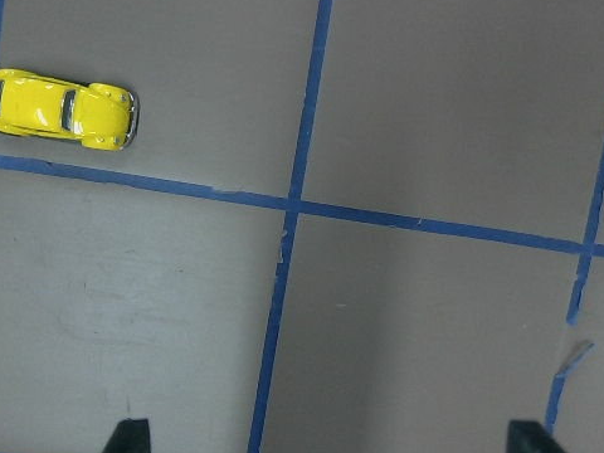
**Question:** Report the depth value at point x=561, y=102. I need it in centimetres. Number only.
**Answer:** 46.7

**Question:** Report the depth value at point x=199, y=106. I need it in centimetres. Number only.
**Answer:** 44.9

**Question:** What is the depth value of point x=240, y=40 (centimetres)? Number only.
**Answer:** 44.5

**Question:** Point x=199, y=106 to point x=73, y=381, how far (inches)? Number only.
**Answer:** 9.6

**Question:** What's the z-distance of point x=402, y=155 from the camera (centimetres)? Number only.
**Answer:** 46.3

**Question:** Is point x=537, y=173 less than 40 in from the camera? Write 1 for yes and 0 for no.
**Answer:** 1

